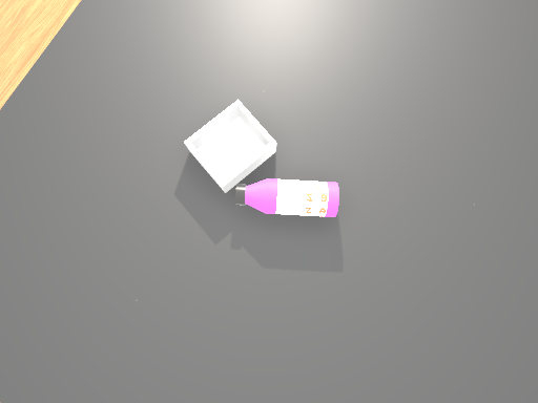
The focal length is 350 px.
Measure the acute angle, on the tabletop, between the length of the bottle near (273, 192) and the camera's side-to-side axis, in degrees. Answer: 3
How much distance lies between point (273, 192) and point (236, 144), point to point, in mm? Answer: 108
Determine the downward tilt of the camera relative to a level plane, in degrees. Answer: 81
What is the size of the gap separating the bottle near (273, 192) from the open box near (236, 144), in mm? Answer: 6
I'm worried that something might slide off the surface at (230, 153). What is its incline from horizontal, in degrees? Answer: 0
